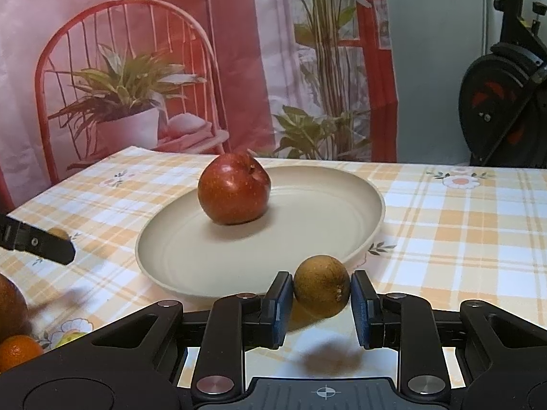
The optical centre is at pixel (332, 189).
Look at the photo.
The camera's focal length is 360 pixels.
(1) x, y, z in centimetres of the apple relative to the camera (x right, y down, z forward)?
Solution: (-7.0, -0.6, 28.2)
